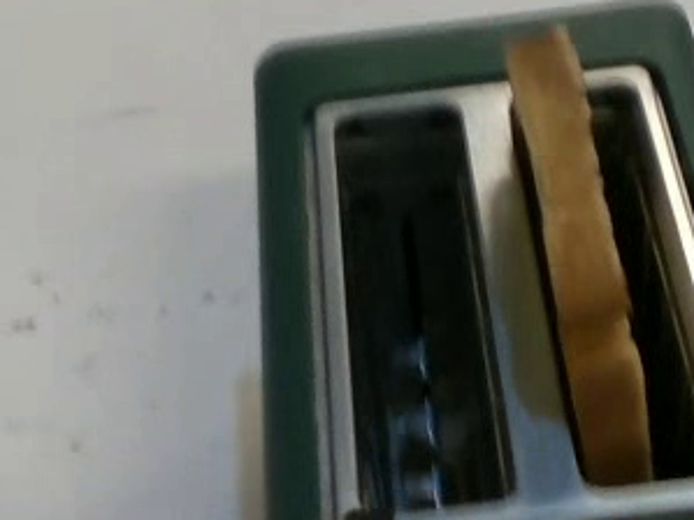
For this image, determine the depth of the bread.
Answer:
28.6 cm
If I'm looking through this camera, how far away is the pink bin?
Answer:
not in frame
